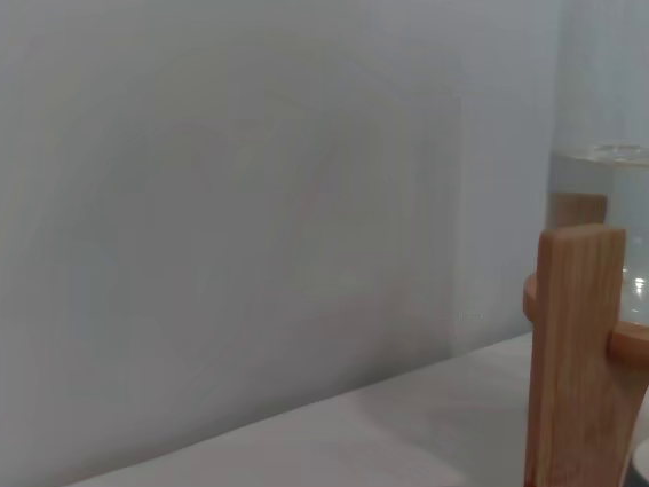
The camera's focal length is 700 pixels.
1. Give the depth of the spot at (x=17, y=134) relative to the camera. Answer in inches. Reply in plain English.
Relative to the camera, the spot at (x=17, y=134) sits at a depth of 12.6 inches.
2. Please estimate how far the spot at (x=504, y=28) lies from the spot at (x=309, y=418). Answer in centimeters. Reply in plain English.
From the spot at (x=504, y=28) to the spot at (x=309, y=418) it is 31.7 centimeters.
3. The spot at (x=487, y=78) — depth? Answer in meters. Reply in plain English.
Relative to the camera, the spot at (x=487, y=78) sits at a depth of 0.521 meters.
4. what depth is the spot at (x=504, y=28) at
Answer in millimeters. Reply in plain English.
The camera sees the spot at (x=504, y=28) at a depth of 521 millimeters.
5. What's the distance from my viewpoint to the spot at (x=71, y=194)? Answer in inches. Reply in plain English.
Along the camera's viewing axis, the spot at (x=71, y=194) is 13.4 inches out.
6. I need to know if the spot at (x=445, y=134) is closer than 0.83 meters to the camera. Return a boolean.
true
